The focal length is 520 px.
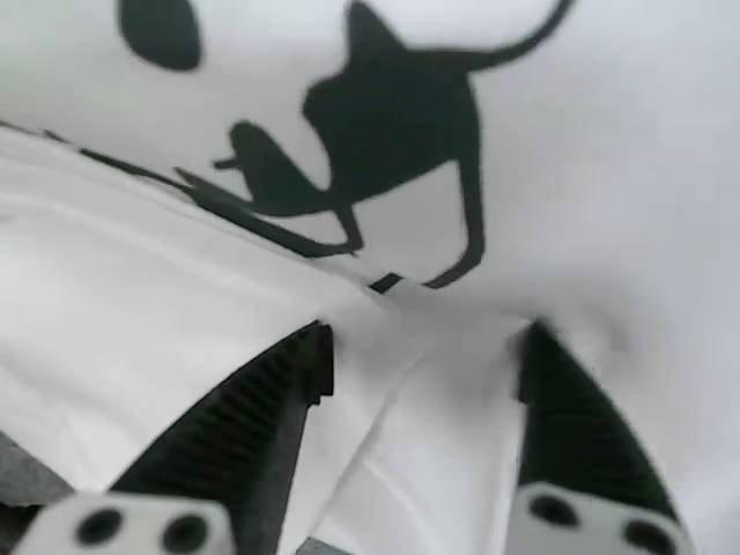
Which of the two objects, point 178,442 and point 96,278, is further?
point 96,278

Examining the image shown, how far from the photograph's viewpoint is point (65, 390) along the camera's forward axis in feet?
0.50

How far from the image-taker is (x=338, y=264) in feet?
0.41

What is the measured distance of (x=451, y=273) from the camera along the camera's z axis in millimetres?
118

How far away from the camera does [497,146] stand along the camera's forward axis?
0.317 feet

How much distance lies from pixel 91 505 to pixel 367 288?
2.79 inches

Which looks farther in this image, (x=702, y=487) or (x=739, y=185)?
(x=702, y=487)

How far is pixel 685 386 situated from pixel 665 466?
29mm

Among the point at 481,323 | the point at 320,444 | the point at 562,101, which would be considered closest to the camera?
the point at 562,101

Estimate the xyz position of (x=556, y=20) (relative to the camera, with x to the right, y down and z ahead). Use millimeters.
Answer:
(30, -39, 82)

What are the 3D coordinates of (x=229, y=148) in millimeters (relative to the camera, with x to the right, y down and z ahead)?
(-27, -25, 106)

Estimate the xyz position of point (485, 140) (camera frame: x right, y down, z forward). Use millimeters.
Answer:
(22, -24, 96)

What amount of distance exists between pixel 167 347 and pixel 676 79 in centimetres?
13.0

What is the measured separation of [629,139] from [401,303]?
0.06 m

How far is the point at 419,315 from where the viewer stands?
0.420 ft

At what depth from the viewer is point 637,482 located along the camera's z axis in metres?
0.08

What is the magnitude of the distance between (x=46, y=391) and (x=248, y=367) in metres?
0.08

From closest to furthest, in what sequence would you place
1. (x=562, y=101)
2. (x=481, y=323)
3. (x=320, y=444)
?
(x=562, y=101), (x=481, y=323), (x=320, y=444)

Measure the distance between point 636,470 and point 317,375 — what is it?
6.7 centimetres

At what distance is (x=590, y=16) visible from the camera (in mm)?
81

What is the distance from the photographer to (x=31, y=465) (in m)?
0.19

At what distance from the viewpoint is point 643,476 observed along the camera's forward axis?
8.2 cm
